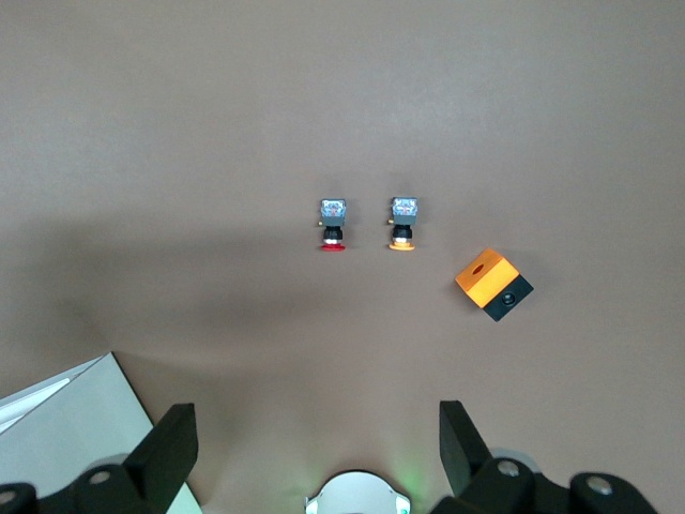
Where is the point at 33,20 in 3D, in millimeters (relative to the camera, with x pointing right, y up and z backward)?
(-444, 339, -587)

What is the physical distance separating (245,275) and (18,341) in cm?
41.7

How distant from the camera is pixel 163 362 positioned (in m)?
0.702

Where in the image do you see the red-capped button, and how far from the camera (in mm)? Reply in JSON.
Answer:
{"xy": [333, 224], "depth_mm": 612}

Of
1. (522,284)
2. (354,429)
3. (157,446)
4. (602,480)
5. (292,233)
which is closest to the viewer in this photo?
(602,480)

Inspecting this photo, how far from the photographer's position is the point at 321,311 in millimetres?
672

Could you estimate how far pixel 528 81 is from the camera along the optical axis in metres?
0.581

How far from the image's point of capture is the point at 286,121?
1.991ft

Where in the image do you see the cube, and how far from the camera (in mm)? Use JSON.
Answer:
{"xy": [493, 283], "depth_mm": 573}

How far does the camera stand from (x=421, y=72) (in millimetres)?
584

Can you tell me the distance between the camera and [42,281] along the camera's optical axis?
2.222 ft

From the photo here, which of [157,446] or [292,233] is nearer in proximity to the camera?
[157,446]

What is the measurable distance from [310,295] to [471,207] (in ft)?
0.931

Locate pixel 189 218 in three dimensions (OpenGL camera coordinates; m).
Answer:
(-0.242, 0.062, -0.646)

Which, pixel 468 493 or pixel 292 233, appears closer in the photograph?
pixel 468 493

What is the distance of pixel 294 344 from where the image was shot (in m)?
0.686

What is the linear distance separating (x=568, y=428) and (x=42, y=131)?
976mm

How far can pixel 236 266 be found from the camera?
0.660 meters

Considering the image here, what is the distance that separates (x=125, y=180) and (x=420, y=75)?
1.539ft
